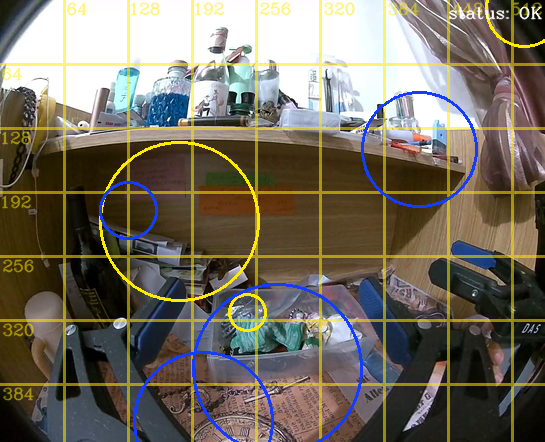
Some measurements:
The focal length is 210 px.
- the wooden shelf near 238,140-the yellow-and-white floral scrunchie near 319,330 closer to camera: the wooden shelf
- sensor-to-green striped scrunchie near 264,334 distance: 9.3 inches
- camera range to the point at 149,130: 7.1 inches
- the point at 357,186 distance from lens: 19.1 inches
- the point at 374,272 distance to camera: 22.1 inches
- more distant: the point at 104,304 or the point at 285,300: the point at 285,300
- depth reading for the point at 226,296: 15.0 inches
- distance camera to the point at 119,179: 14.5 inches
